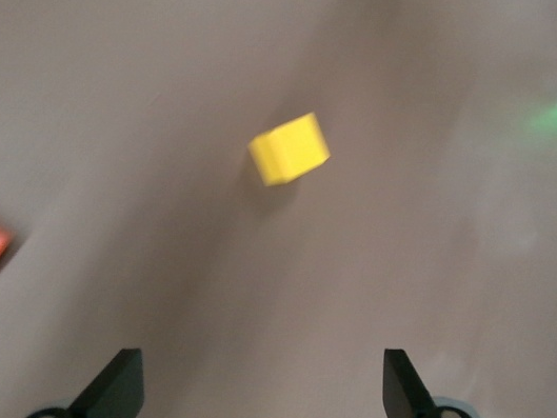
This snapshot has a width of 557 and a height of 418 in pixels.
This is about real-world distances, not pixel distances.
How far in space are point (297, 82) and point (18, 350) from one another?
360 millimetres

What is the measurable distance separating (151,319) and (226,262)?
0.285 ft

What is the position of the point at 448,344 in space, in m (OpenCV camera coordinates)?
(0.233, 0.187, 0.555)

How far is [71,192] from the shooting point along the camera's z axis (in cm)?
34.6

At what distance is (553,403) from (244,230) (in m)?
0.634

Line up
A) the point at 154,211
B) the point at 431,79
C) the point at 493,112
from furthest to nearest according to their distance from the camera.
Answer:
the point at 493,112 > the point at 431,79 > the point at 154,211

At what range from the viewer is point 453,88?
570mm

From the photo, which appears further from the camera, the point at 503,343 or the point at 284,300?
the point at 503,343

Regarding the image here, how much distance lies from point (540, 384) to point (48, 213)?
751 mm

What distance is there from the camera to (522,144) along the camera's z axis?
645 mm

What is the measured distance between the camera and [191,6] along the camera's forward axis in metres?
0.396

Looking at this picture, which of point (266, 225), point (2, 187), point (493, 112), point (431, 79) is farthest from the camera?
point (493, 112)

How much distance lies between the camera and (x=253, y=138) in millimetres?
424

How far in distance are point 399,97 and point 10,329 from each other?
0.480 metres

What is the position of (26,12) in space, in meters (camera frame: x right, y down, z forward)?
(-0.205, -0.160, 0.333)

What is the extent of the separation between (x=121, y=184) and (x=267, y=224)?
0.489 feet

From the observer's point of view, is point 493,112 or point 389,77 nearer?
point 389,77

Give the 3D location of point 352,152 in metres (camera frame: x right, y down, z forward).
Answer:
(0.088, -0.068, 0.484)

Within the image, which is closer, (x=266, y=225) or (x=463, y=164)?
(x=266, y=225)

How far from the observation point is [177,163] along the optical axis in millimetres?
388

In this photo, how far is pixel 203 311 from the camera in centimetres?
39.7

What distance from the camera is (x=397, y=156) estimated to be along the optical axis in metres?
0.518

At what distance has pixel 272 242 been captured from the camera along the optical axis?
1.419 ft
